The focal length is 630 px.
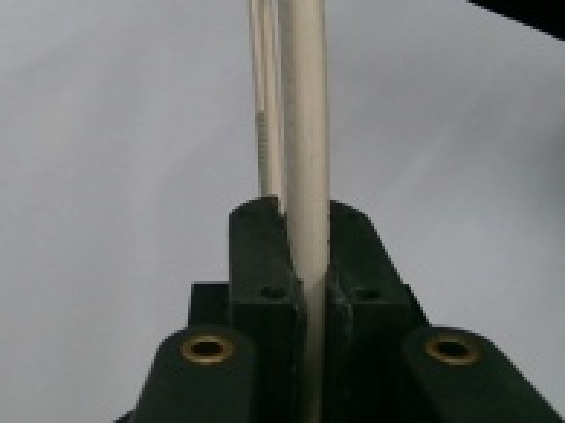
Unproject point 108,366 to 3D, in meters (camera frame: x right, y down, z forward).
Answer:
(-0.072, 0.064, 0.253)

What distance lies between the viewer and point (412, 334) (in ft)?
0.256

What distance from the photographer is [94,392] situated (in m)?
0.244

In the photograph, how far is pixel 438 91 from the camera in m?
0.420

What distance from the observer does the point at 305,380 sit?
0.088 m

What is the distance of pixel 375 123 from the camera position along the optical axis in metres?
0.386

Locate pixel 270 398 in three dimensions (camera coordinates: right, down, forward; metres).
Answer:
(-0.002, 0.024, 0.082)

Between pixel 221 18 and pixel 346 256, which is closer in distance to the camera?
pixel 346 256

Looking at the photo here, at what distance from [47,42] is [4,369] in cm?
22.5

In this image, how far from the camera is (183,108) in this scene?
36.6 cm

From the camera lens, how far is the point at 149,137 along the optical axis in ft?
1.129

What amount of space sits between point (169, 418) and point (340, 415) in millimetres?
29

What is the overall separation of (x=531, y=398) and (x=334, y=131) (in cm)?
31.5

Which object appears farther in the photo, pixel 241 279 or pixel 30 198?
pixel 30 198

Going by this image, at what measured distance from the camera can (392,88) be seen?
413 mm

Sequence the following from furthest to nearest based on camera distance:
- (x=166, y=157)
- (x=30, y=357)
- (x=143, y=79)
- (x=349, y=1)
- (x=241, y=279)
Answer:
(x=349, y=1) → (x=143, y=79) → (x=166, y=157) → (x=30, y=357) → (x=241, y=279)

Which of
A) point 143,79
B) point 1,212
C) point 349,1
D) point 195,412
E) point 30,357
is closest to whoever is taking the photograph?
point 195,412

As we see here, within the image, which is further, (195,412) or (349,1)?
(349,1)

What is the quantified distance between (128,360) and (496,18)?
15.37 inches

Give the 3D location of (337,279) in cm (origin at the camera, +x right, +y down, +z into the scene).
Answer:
(0.7, 0.9, 8.7)

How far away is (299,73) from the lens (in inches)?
3.32

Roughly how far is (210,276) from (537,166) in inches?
8.40

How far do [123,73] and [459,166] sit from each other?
0.678 ft
